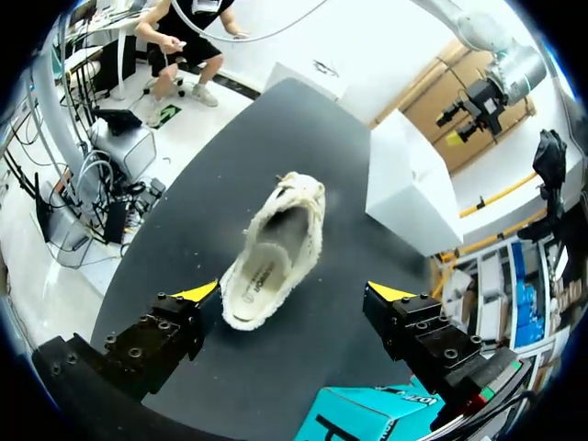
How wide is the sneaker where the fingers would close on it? 3 inches
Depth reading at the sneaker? 10 inches
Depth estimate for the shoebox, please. 13 inches
